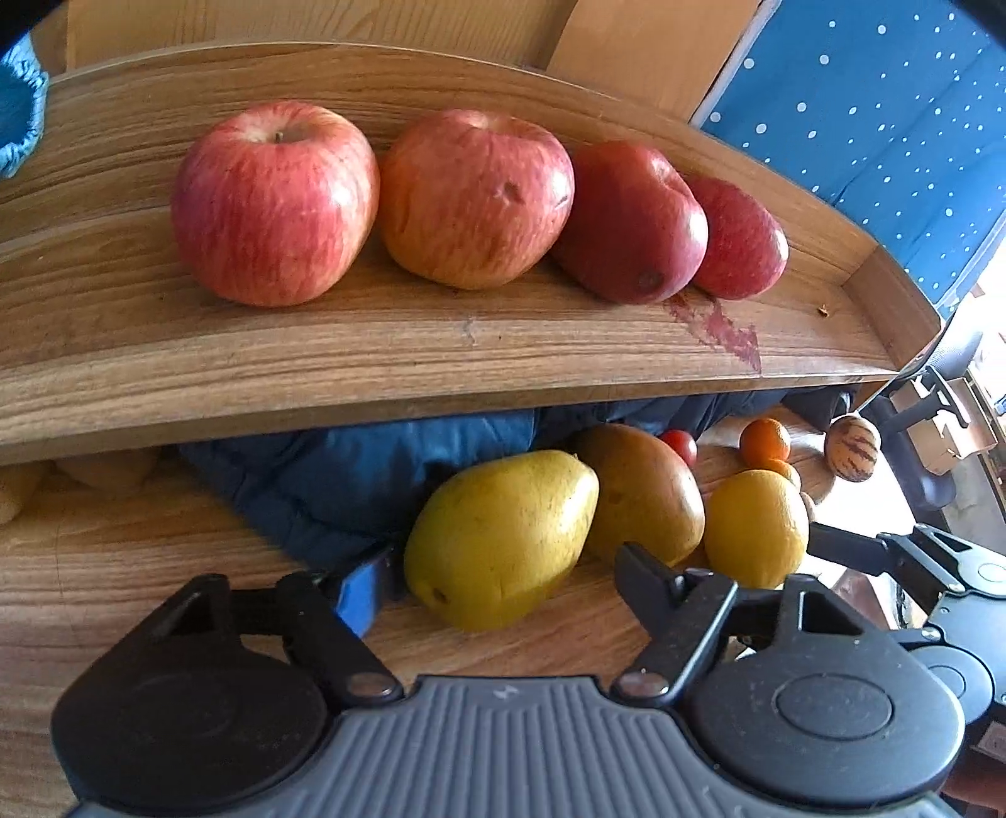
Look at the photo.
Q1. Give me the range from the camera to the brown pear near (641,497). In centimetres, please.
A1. 16.7 centimetres.

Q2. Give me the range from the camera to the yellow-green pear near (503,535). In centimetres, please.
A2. 13.5 centimetres.

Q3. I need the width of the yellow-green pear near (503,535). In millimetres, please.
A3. 47 millimetres.

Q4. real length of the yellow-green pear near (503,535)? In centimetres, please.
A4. 6.9 centimetres.

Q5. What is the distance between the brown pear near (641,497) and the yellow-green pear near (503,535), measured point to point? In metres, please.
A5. 0.060 metres.

